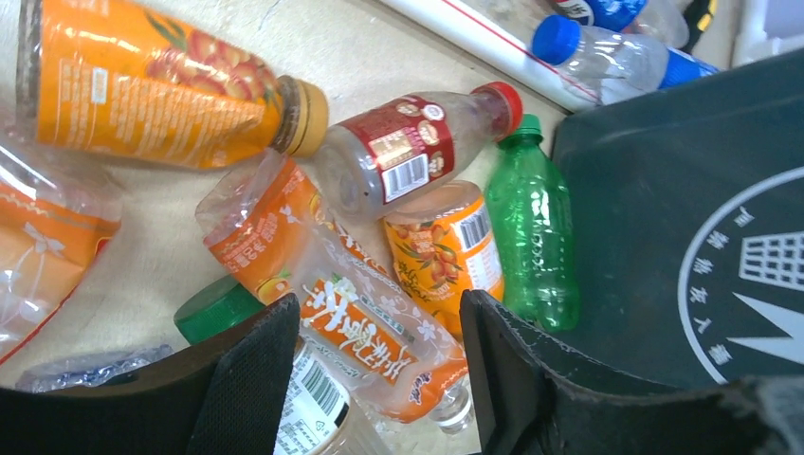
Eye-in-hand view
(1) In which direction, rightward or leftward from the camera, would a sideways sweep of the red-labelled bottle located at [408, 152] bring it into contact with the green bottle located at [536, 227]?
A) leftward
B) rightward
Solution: B
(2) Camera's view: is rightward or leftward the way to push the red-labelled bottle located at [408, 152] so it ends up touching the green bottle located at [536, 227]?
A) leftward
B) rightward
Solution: B
